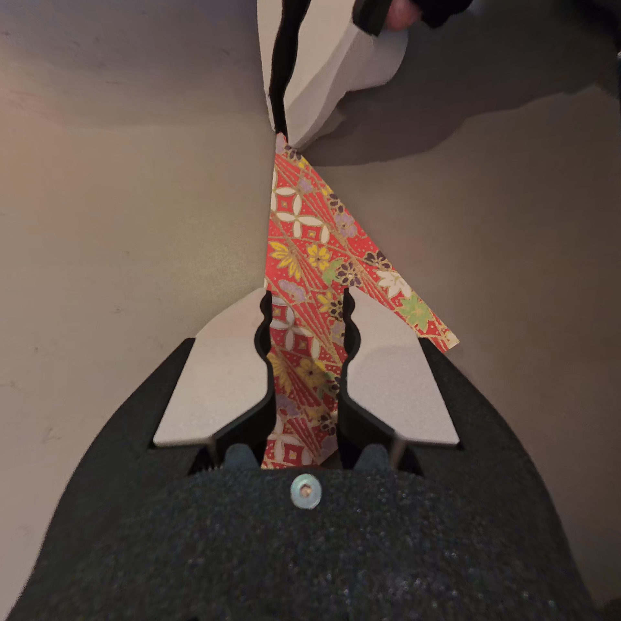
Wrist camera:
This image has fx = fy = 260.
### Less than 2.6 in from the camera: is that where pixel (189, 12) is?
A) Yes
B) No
B)

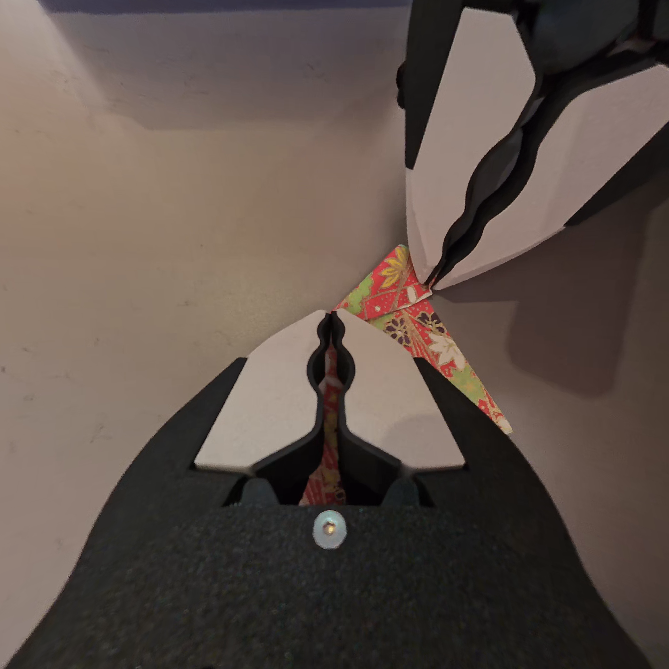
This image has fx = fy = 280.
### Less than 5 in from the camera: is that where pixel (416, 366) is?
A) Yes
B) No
A)

